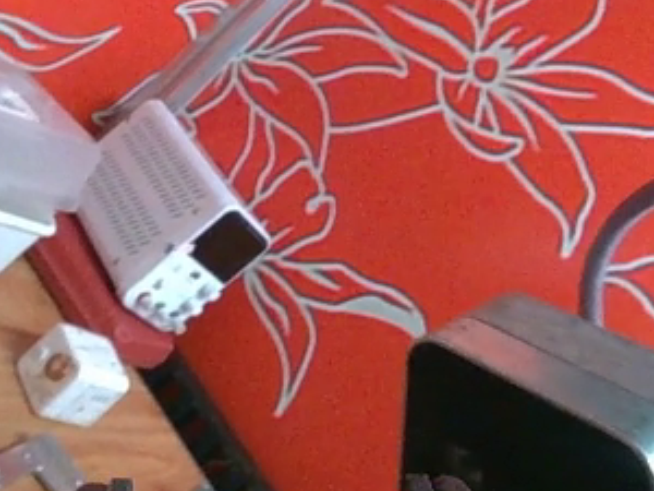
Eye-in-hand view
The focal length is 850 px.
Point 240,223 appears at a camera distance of 810mm.
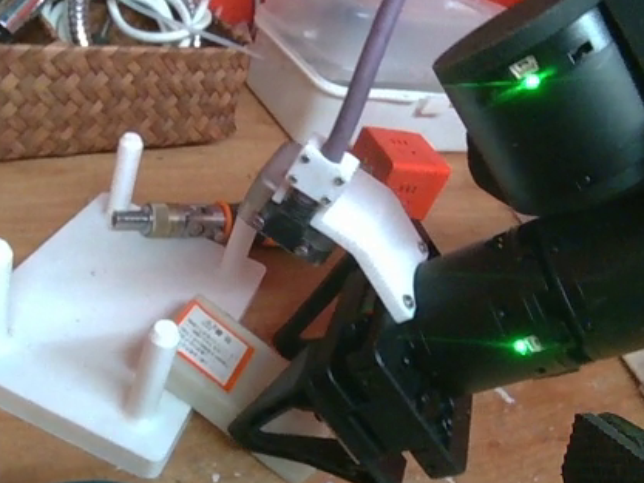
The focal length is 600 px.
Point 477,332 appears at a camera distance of 220mm.
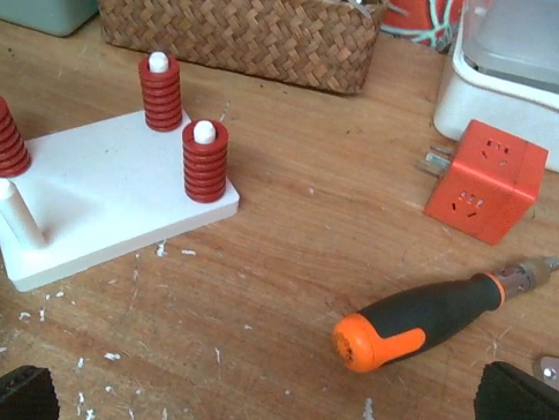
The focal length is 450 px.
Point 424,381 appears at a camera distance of 274mm.
